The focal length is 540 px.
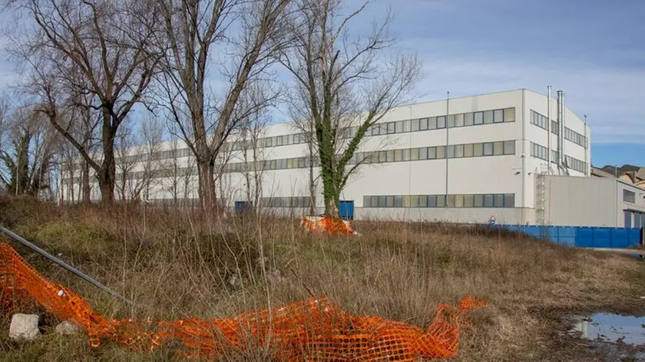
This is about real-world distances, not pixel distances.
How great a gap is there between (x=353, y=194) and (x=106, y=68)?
36.6m

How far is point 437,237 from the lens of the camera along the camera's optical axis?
14.1 m

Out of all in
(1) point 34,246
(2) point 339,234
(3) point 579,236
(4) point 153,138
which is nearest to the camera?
(1) point 34,246

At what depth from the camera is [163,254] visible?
290 inches

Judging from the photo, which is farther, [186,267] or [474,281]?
[474,281]

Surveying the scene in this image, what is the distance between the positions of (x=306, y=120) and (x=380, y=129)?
15.2 metres

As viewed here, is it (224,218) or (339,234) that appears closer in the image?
(224,218)

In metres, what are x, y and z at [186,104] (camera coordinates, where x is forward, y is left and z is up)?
(15.64, 3.92, 2.21)

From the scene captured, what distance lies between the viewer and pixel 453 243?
14141 millimetres

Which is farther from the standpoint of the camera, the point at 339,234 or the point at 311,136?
the point at 311,136

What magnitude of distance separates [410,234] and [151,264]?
4717 millimetres

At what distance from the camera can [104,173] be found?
809 inches

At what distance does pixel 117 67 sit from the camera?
20.6 metres

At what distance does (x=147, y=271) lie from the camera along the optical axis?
711 centimetres

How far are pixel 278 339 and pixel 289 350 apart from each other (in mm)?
194

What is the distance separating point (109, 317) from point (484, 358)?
399cm

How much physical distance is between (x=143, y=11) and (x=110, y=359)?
43.0ft

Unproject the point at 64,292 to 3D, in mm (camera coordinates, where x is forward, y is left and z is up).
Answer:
(5672, 2701, -1171)

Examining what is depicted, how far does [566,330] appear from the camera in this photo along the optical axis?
7559mm

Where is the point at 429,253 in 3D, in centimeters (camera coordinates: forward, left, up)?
(1186, -235, -159)

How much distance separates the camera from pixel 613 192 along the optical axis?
48250 millimetres

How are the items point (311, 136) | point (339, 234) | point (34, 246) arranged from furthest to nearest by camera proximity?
point (311, 136)
point (339, 234)
point (34, 246)

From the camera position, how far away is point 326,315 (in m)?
5.11
